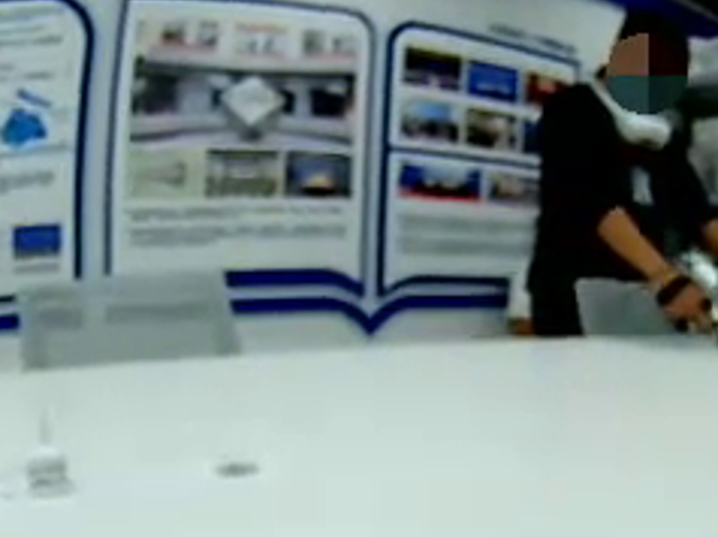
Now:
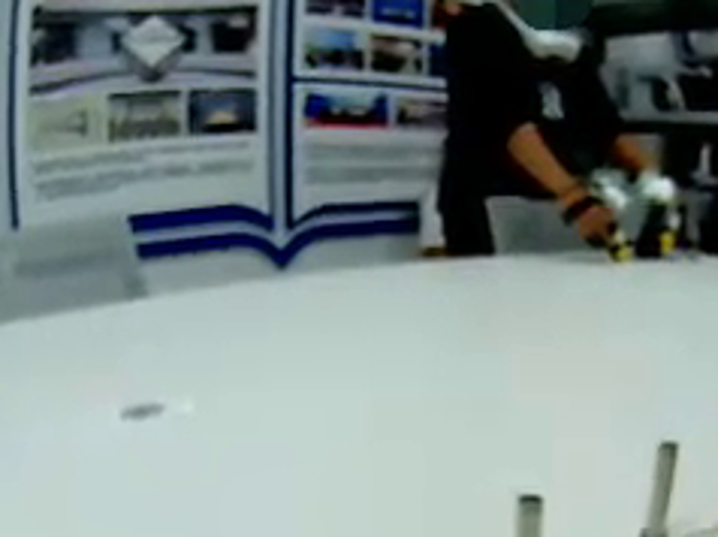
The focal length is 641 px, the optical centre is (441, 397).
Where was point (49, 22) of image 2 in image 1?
[151, 73]
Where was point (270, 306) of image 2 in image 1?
[361, 375]
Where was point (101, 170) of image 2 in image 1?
[195, 223]
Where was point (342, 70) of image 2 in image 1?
[437, 142]
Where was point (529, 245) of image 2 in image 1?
[617, 328]
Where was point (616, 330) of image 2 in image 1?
[700, 419]
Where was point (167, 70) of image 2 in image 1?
[265, 131]
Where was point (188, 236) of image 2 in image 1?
[280, 296]
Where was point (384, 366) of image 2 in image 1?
[474, 444]
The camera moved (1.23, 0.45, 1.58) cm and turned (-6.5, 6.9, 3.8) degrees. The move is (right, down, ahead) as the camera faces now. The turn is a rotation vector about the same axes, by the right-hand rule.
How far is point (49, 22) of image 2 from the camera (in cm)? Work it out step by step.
Same point in image 1: (151, 73)
Lens distortion: too large to triangulate
Estimated depth: about 154.9 cm
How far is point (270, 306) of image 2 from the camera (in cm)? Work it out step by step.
Same point in image 1: (361, 375)
Lens distortion: small
Corrected for the turn = (361, 375) rotated by (6.5, -6.9, -3.8) degrees = (276, 308)
Shift in x = 276 - 270 = 6 px, too small to triangulate
Estimated depth: about 92.0 cm
